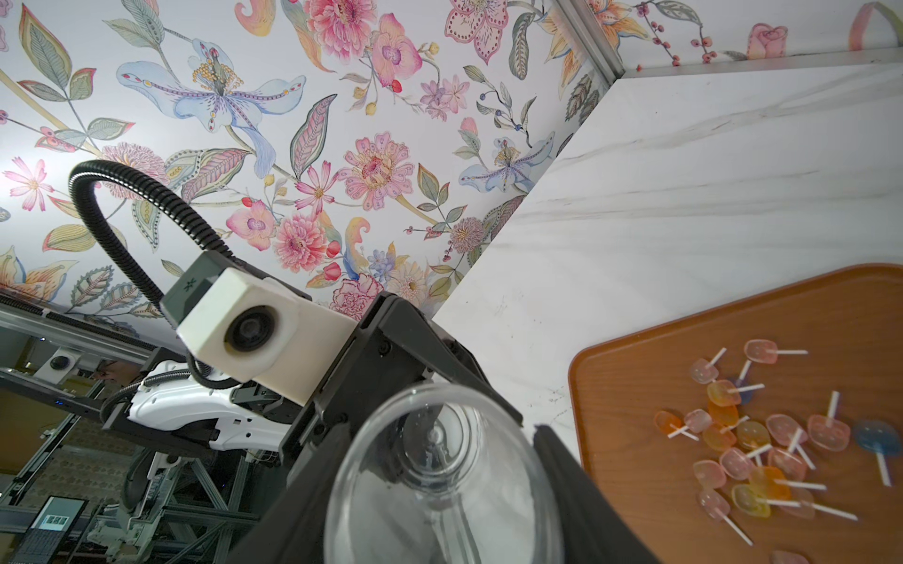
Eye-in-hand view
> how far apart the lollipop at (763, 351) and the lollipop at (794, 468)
About 0.090 metres
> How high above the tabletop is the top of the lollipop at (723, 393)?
About 0.016 metres
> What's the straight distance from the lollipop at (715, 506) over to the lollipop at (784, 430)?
About 0.083 metres
